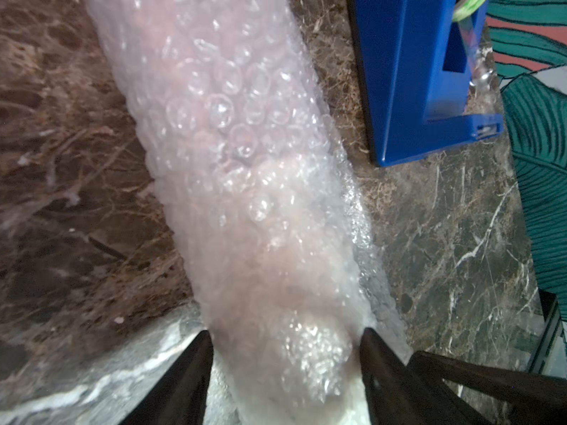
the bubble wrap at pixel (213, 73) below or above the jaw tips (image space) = above
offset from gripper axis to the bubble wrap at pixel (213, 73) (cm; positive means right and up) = -2.5, 8.9
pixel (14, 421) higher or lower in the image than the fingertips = lower
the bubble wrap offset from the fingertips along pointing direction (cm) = 3.1
